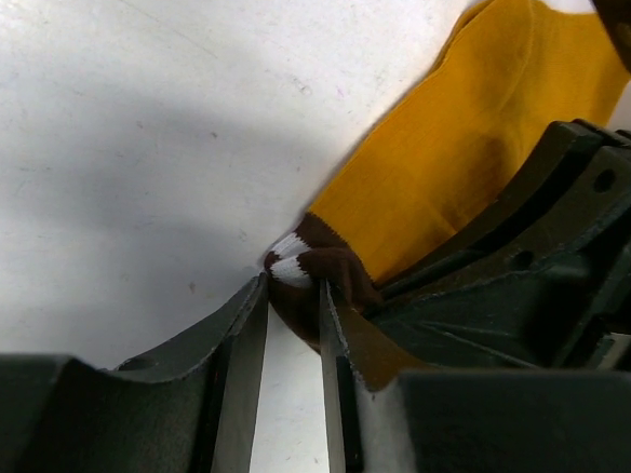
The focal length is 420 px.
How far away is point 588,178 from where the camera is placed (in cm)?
13.0

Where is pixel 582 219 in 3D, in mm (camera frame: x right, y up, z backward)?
(80, 5, -126)

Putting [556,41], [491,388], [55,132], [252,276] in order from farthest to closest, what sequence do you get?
[556,41] > [252,276] > [55,132] > [491,388]

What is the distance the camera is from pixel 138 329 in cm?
13.5

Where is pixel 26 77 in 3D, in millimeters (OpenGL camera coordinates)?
(-69, 38, -98)

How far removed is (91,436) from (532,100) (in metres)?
0.235

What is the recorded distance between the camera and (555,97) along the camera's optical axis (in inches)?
8.94

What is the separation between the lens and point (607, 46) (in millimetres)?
238

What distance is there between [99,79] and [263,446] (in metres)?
0.158

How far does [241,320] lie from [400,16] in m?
0.127

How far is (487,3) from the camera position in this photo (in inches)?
6.94

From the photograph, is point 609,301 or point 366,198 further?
point 366,198

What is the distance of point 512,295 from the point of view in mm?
144

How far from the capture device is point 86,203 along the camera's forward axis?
0.376 ft

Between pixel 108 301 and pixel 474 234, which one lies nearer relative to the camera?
pixel 108 301

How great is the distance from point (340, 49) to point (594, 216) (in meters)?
0.097

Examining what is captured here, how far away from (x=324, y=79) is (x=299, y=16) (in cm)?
2.2

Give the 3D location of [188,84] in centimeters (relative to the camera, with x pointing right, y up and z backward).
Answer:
(-3.7, 4.4, -12.1)

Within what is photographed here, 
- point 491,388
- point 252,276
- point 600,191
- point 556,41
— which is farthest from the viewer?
point 556,41

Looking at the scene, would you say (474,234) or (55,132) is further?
(474,234)

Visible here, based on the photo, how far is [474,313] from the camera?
0.152m

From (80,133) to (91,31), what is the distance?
0.083ft

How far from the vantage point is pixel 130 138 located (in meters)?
0.116
